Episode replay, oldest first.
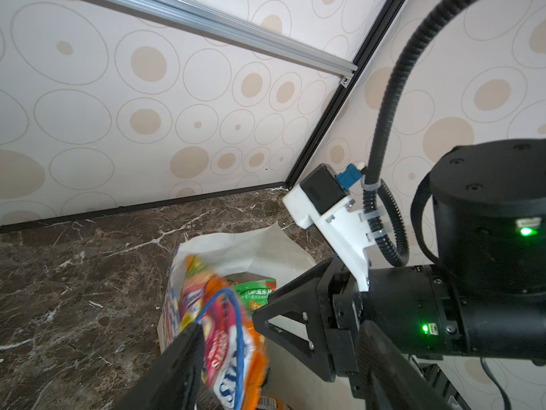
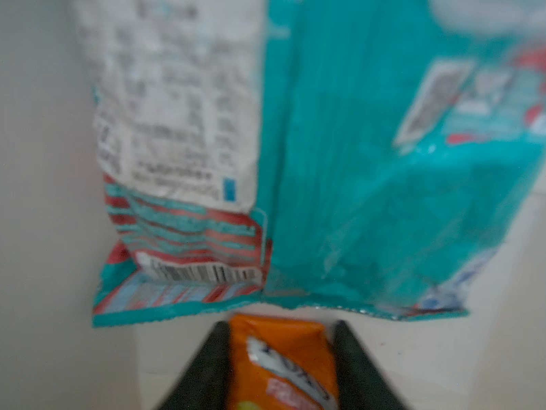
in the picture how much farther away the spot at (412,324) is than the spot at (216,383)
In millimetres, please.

roughly 22 mm

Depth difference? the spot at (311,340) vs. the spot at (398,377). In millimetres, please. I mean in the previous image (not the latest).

roughly 105 mm

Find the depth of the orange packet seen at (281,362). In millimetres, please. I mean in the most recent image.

roughly 76 mm

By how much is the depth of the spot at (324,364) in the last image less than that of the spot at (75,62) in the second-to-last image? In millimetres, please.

283 mm

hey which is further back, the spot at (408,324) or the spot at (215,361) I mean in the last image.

the spot at (408,324)

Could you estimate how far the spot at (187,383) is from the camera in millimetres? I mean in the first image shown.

roughly 79 mm

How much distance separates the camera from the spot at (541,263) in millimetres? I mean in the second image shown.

roughly 85 mm

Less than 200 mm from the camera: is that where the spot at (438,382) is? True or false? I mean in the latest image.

true

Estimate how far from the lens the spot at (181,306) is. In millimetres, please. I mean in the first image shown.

roughly 216 mm

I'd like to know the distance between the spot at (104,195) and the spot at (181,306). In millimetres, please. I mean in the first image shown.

roughly 477 mm

